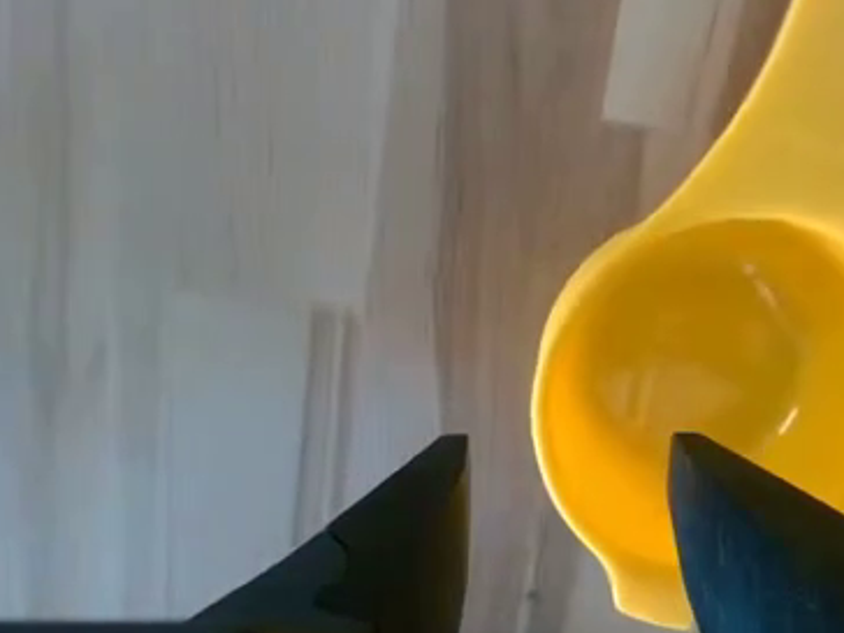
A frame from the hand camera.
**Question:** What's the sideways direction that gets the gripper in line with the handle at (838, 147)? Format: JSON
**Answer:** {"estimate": "right"}

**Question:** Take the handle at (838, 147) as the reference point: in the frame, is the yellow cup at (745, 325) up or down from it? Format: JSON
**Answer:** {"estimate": "down"}

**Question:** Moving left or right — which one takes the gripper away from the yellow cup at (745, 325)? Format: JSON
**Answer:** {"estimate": "left"}

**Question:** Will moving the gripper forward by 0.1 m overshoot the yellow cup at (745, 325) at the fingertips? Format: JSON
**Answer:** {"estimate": true}

